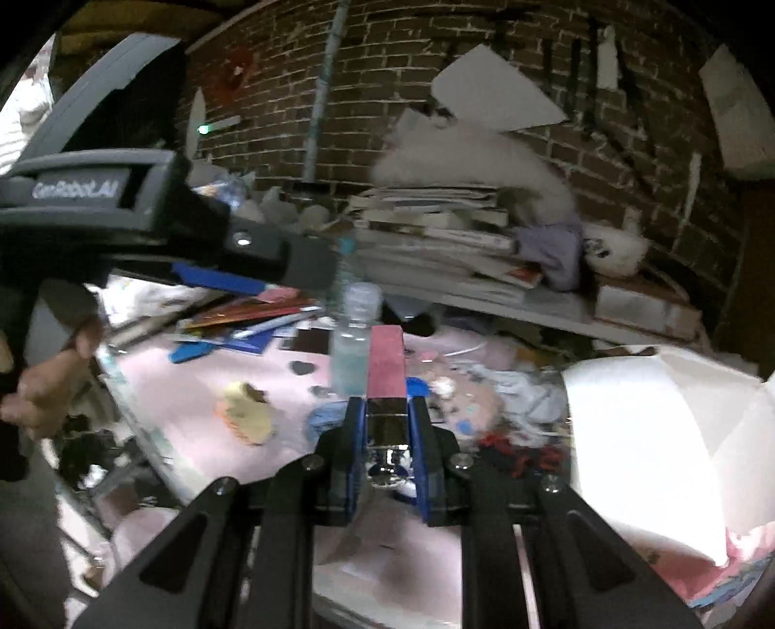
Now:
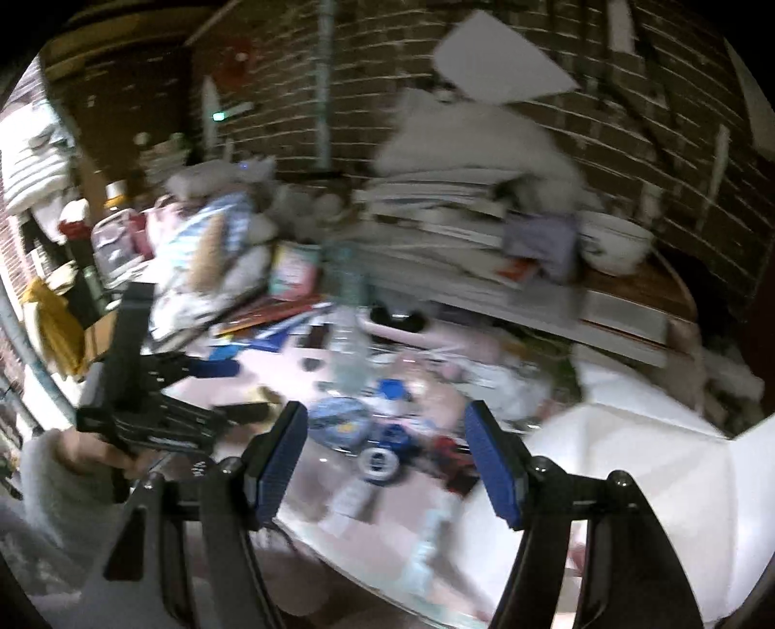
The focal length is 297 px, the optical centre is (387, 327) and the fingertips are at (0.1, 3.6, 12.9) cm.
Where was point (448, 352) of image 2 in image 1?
[462, 357]
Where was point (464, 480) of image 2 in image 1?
[537, 472]
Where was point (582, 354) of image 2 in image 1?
[602, 347]
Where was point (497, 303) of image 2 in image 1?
[511, 303]
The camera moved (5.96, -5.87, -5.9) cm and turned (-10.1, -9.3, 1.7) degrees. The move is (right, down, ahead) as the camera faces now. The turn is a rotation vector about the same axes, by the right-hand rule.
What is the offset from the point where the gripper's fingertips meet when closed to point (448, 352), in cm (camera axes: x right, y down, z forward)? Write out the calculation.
Match in image 1: (462, 357)
Lens distortion: small
Without the rotation = (462, 357) rotated by (10.1, 9.3, -1.7) degrees = (516, 301)
Shift in x = 516 - 448 = 68 px
Pixels from centre = 516 - 387 = 129 px
Depth = (focal length * move right - pixels from centre * move ahead) / shift = (297 * 5.96 - 129 * (-5.9)) / 68 = (1770.12 - (-761.1)) / 68 = 2531.22 / 68 = 37.2 cm
Right of the camera ≈ 7.8 cm
Down from the camera ≈ 3.2 cm
Offset = (right, down, depth) - fingertips = (7.8, 3.2, 37.2) - (0.1, 3.6, 12.9) = (7.7, -0.4, 24.3) cm
Is that point where the fingertips would close? no
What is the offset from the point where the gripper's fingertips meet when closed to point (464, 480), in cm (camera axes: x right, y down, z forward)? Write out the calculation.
Match in image 1: (537, 472)
Lens distortion: too large to triangulate
Depth ≈ 21.4 cm
Right of the camera ≈ 6.3 cm
Down from the camera ≈ 12.5 cm
Offset = (right, down, depth) - fingertips = (6.3, 12.5, 21.4) - (0.1, 3.6, 12.9) = (6.2, 8.9, 8.5) cm
Is that point where the fingertips would close? no
